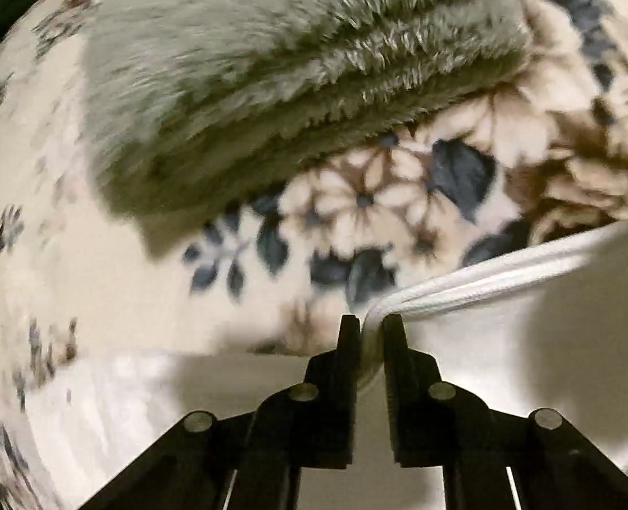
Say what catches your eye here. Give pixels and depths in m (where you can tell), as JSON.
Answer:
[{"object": "folded grey blanket", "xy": [303, 39]}, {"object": "pants", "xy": [561, 337], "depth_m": 0.121}]

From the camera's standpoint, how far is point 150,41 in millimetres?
135

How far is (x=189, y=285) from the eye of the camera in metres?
0.30

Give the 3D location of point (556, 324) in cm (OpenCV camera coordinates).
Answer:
(10.5, 3.3, 12.2)

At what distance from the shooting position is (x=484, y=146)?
24.2cm

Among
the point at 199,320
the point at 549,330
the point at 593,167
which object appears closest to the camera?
the point at 549,330

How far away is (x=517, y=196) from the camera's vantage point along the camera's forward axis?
0.23 metres

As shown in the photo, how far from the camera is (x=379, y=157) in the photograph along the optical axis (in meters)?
0.27

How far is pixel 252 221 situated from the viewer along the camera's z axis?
11.43 inches

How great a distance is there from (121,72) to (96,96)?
0.85 inches

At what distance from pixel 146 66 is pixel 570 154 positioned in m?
0.30

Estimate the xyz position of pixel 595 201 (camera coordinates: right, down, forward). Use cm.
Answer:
(22.3, -4.0, 20.7)

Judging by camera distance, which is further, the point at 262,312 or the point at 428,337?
the point at 262,312

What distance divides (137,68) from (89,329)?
12.16 inches

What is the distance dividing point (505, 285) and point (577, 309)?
4.2 cm

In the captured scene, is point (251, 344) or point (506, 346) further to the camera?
point (251, 344)

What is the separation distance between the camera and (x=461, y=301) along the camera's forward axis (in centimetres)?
12.9

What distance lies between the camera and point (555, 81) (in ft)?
0.74
